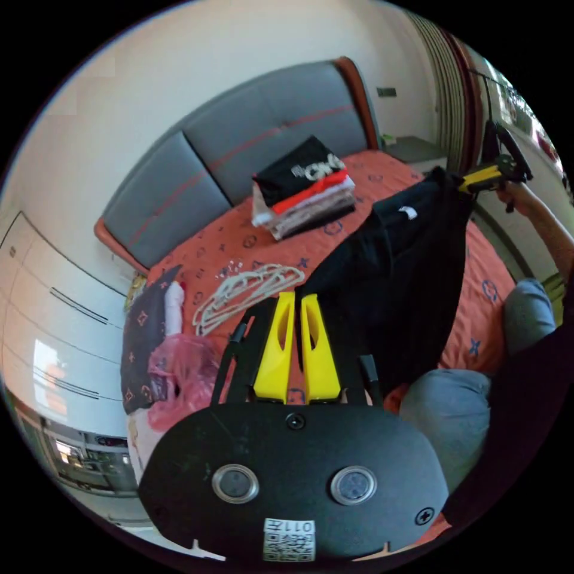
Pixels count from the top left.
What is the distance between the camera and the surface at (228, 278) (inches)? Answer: 24.8 inches
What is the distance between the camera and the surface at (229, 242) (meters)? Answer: 0.746 meters
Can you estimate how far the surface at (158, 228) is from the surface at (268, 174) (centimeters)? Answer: 84.8 centimeters
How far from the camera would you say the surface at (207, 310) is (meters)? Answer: 0.609 meters
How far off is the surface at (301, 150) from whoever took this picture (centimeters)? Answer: 47.8 centimeters
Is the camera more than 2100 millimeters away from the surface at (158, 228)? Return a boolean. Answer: false
